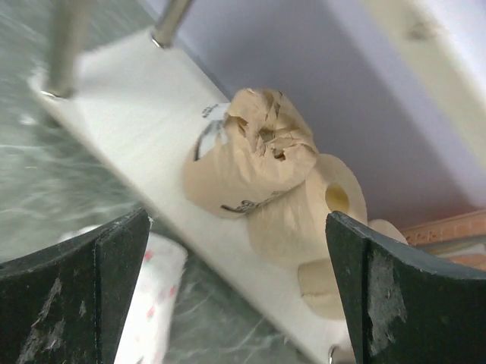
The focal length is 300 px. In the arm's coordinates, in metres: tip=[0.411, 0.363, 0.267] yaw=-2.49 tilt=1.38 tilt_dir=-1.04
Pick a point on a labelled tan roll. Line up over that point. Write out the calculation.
Labelled tan roll: at (243, 152)
Spot straight below the gripper: (153, 262)
Error right in the picture ≈ 0.042 m
Error up in the picture ≈ 0.088 m
Picture right, in the arm's axes = (cos(yaw), sin(yaw)) = (cos(-2.49), sin(-2.49)) = (-0.795, -0.606)
Picture up, in the arm's axes = (-sin(yaw), cos(yaw)) = (0.606, -0.795)
Move = error right × picture right + error up × picture up = 0.042 × (-0.795, -0.606) + 0.088 × (0.606, -0.795) = (0.020, -0.095) m
Target = tip + move = (0.411, 0.363) + (0.020, -0.095) = (0.431, 0.268) m
Distance to move = √(0.020² + (-0.095)²) = 0.097 m
Lined up to begin with (within 0.02 m)? 0.097 ≥ 0.02, so no
